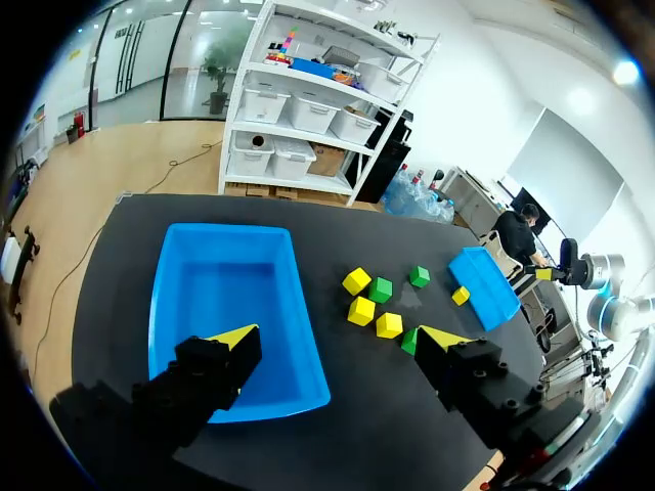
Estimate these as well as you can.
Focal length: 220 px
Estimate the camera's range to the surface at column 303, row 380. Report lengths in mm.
~211 mm
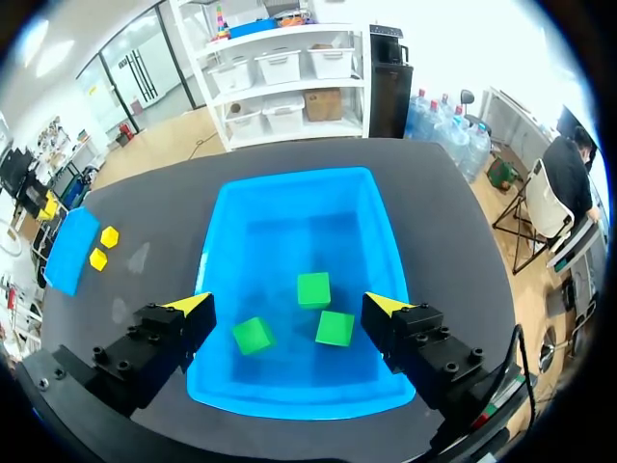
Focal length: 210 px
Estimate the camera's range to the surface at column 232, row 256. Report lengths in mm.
~226 mm
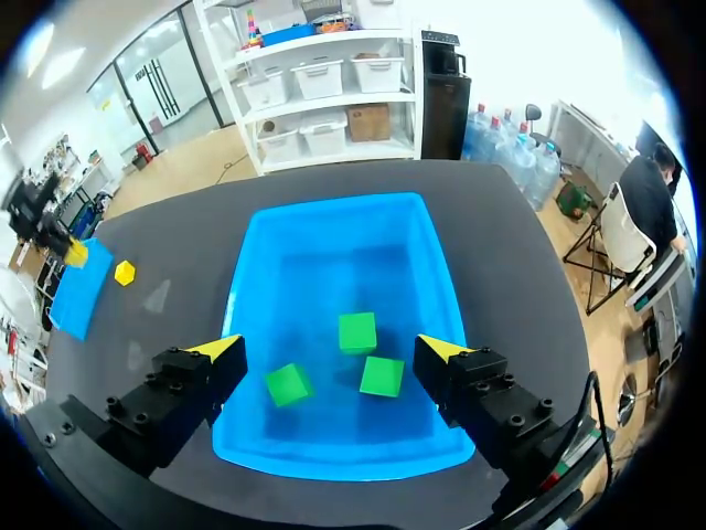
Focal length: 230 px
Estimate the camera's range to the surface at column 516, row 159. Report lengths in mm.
~919 mm
